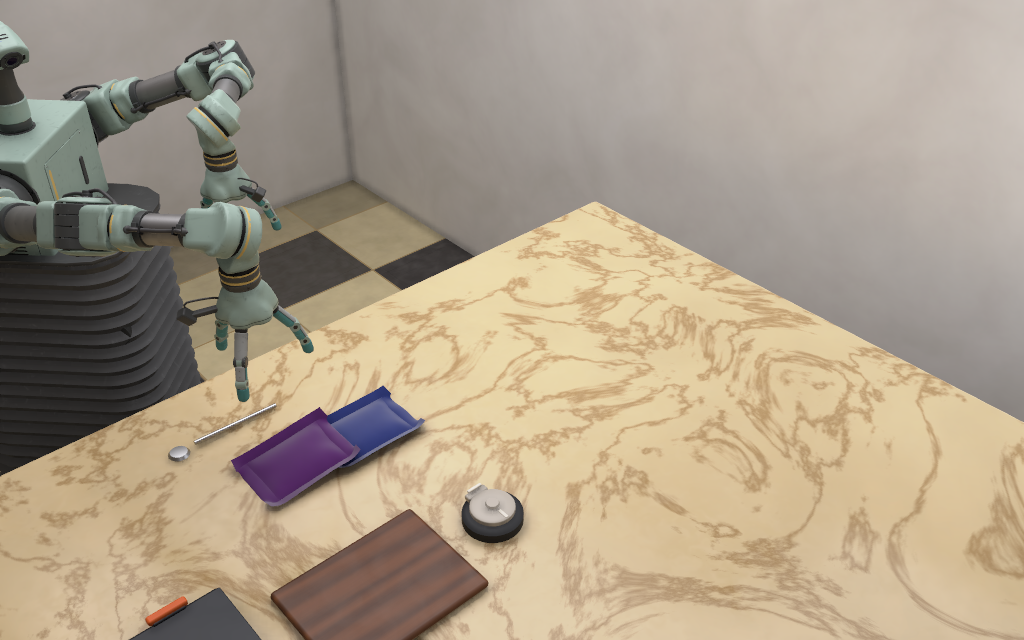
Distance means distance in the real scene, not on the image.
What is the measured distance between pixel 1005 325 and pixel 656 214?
3.311ft

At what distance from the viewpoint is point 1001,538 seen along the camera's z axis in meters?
1.540

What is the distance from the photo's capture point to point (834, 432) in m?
1.737

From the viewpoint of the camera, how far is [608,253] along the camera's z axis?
2215mm

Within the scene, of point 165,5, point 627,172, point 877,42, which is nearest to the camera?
point 877,42

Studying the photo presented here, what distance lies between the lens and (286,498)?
1596 mm

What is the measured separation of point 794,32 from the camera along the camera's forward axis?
2246mm

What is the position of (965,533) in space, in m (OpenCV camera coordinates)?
(0.721, 0.340, 1.548)

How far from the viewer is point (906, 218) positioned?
2217 millimetres

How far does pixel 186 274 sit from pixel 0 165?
5.881 ft

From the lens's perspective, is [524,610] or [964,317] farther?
[964,317]

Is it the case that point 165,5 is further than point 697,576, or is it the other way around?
point 165,5

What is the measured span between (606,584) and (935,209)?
1.234m

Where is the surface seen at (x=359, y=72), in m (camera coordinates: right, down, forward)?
(-0.589, -0.955, 3.755)

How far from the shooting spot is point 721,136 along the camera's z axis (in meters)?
2.530

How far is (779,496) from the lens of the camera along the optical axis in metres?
1.611

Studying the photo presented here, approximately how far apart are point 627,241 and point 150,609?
51.30 inches

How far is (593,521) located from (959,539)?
0.577 metres

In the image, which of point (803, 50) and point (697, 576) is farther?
point (803, 50)

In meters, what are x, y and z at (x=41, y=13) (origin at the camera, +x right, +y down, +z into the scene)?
(-1.457, -0.949, 3.013)

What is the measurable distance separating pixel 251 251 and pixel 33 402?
996 mm

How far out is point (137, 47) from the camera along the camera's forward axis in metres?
3.262

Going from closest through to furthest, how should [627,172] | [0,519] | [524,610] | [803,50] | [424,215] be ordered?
[524,610]
[0,519]
[803,50]
[627,172]
[424,215]
